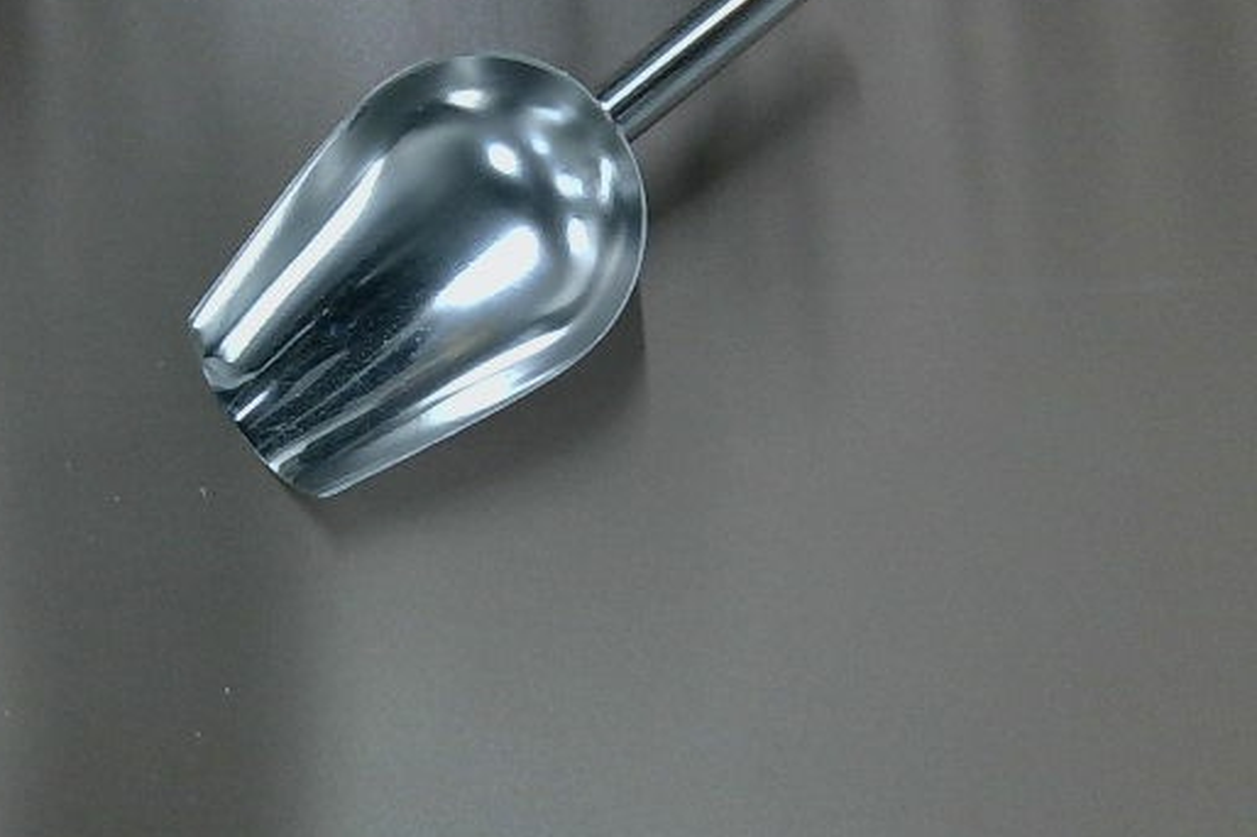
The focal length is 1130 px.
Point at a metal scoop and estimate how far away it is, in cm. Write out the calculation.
Position in the image: (429, 267)
Edges: (495, 55), (634, 288)
Size in the image = sqrt((634 - 495)^2 + (288 - 55)^2) = 271 px
True size: about 7.6 cm
Depth = focal length * true size / size in the image = 1130 * 7.6 / 271 = 31.7 cm
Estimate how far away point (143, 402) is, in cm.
35.4
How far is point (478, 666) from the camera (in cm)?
34.7
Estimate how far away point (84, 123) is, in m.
0.36
